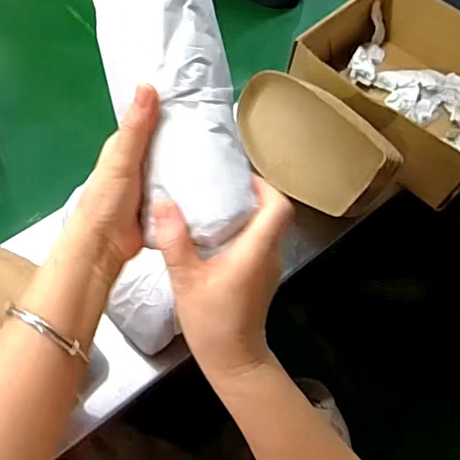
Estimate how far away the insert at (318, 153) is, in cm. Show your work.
Edges: (241, 91), (381, 195)
Physical span ~ 20.6 cm
Span in pixels = sqrt((381 - 241)**2 + (195 - 91)**2) = 174 px
Focal length ~ 500 px
Depth = focal length * physical span / span in pixels = 500 * 20.6 / 174 = 59.2 cm
